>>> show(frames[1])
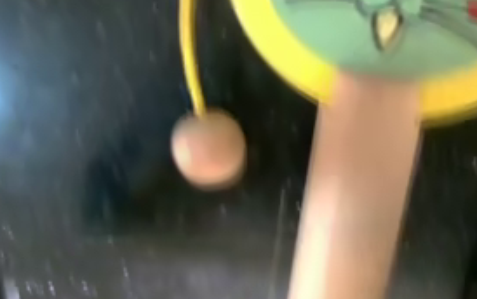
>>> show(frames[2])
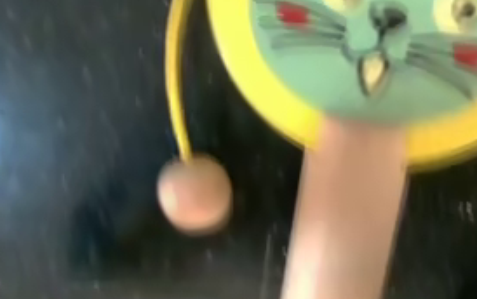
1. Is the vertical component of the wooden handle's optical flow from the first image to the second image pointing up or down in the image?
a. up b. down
b. down
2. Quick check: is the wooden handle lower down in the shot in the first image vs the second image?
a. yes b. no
b. no
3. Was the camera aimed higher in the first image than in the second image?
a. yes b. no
b. no
